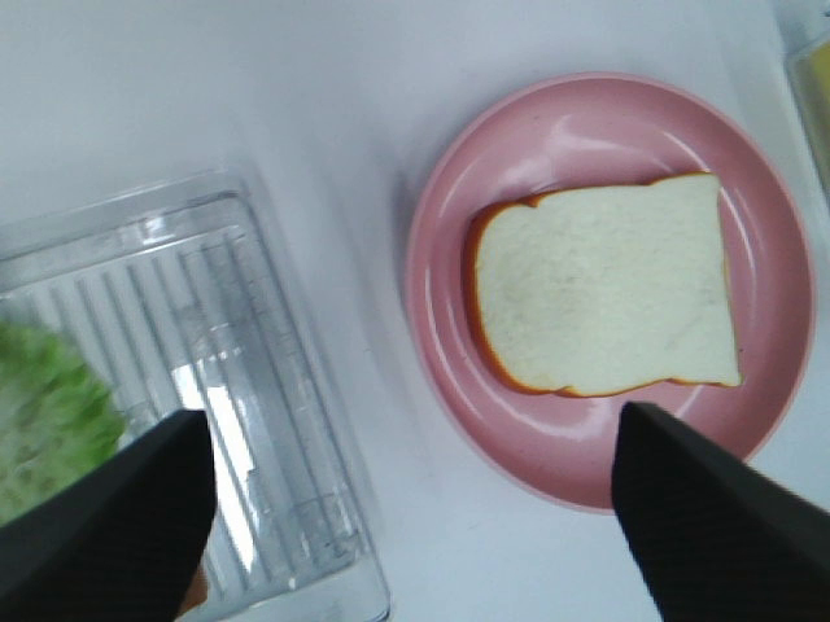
Prompt: the white bread slice at (598, 294), width
I need it in cm. No need to be exact. Use a full sentence.
Response: The white bread slice at (598, 294) has a width of 13cm.

Prompt: Compute the depth of the plate at (586, 128) in camera coordinates. I need it in cm. No need to be exact. Use a full sentence.
Response: The plate at (586, 128) lies at roughly 33cm from the camera.

